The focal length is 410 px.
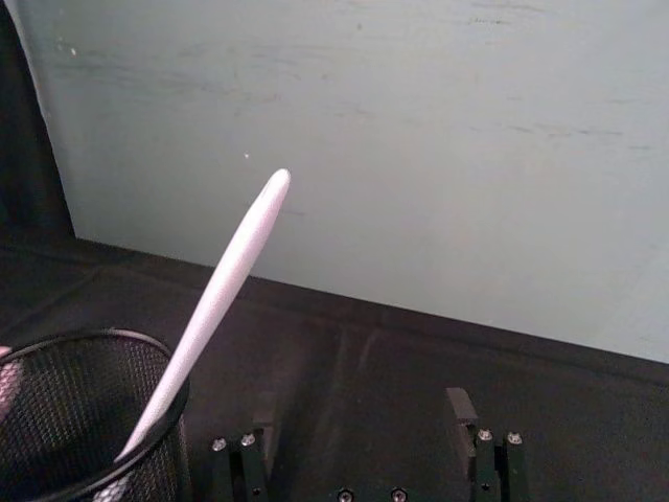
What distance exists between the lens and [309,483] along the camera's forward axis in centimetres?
25.8

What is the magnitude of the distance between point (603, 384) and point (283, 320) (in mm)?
275

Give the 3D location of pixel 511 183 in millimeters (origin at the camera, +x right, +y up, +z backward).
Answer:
(267, 102, -617)

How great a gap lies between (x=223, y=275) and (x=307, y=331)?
0.757 ft

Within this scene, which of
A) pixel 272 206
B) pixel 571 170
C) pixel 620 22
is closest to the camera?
pixel 272 206

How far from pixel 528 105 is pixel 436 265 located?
28.3 centimetres

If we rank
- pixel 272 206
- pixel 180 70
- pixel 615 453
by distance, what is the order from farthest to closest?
pixel 180 70
pixel 615 453
pixel 272 206

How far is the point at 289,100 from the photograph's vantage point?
0.645m

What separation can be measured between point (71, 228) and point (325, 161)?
580 millimetres

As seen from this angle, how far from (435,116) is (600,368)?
39.9cm

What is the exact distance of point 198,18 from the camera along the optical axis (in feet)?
2.044

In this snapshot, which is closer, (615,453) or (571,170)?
(615,453)

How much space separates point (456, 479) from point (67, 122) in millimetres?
861

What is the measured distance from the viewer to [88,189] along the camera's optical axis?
0.822 m

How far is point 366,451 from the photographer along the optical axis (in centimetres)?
27.7

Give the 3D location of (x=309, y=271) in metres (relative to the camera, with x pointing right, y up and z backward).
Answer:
(-0.045, -0.037, -0.778)

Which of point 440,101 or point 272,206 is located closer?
point 272,206

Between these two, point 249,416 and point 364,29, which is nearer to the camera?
point 249,416

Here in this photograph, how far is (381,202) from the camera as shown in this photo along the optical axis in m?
0.682

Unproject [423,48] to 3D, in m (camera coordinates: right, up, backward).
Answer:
(0.124, 0.281, -0.567)

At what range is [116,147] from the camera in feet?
2.500

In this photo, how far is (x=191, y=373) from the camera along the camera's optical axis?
0.327m

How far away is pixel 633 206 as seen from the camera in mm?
590
